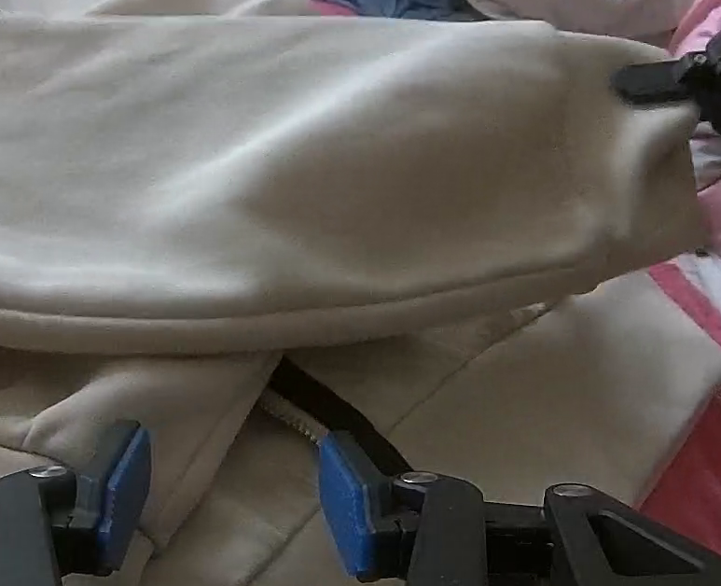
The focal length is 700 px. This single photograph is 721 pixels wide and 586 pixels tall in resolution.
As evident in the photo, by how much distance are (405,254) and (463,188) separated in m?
0.033

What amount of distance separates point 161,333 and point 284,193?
55 millimetres

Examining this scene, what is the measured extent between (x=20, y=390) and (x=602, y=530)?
131 mm

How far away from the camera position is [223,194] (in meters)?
0.187

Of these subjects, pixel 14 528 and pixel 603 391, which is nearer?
pixel 14 528

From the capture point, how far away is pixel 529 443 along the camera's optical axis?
0.250 meters

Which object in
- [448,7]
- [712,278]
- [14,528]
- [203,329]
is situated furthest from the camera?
[448,7]

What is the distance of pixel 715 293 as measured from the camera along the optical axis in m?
0.435

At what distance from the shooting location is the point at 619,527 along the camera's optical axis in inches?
3.55

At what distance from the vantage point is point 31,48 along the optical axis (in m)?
0.222

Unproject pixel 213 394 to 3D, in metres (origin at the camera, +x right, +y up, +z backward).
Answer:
(-0.034, -0.024, -0.159)

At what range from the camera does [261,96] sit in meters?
0.226

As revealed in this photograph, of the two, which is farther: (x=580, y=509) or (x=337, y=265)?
(x=337, y=265)

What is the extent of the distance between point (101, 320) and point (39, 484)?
69mm

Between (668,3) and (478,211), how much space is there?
40.0 centimetres

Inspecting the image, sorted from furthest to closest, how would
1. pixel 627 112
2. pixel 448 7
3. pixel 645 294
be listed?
pixel 448 7, pixel 645 294, pixel 627 112

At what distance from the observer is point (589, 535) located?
8.7 centimetres

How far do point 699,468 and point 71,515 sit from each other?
0.297 m

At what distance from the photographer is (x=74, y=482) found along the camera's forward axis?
0.328 ft

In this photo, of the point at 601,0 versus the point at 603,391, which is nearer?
the point at 603,391

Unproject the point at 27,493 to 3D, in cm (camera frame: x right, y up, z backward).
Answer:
(-4.6, -2.9, -8.9)

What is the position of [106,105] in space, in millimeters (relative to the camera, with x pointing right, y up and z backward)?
(-82, 62, -213)

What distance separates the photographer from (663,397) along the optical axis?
306 mm
